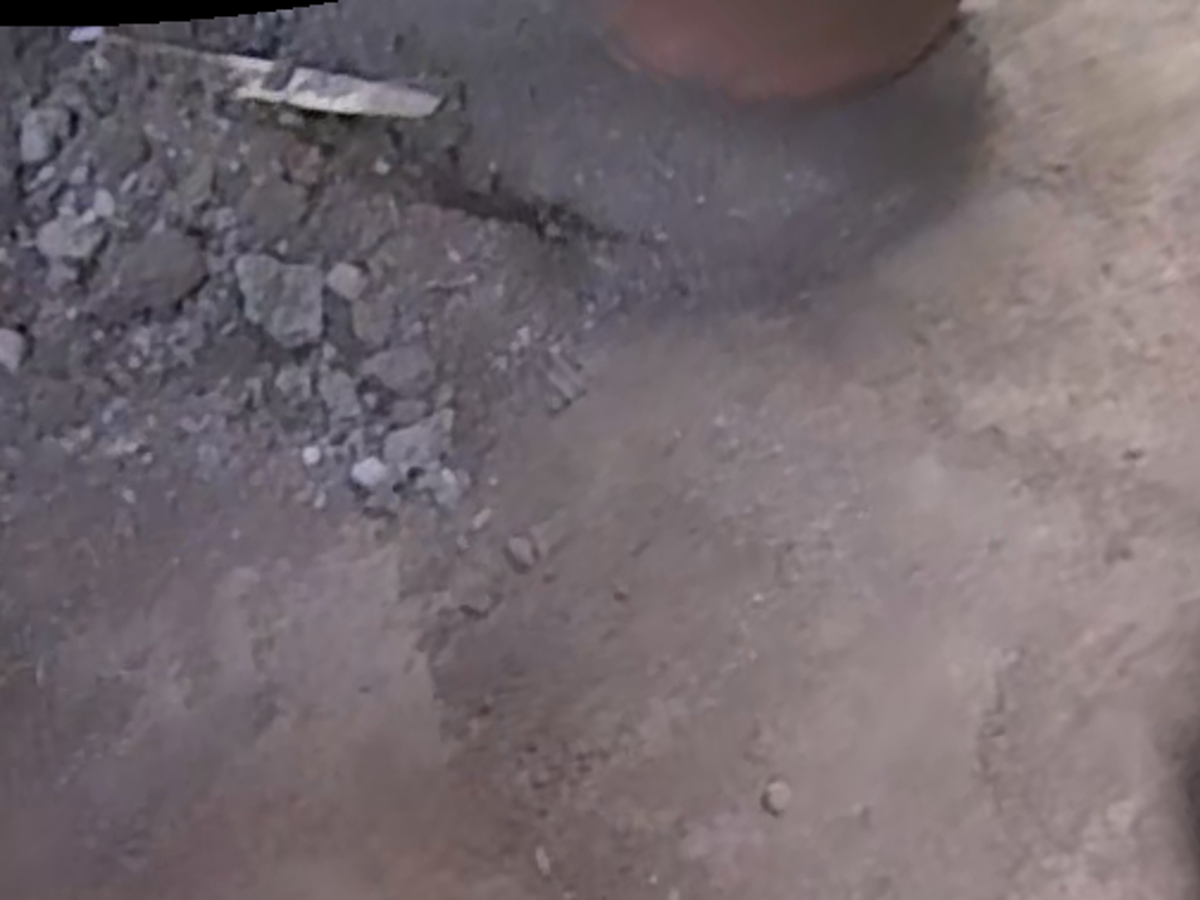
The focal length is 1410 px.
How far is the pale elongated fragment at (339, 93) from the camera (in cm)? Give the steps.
Endpoints: (239, 72), (436, 111)
Actual size ≈ 8.1 cm
Size in the image = √((436 - 239)² + (111 - 72)²) = 201 px
Depth = focal length · actual size / size in the image = 1410 · 8.1 / 201 = 56.8 cm
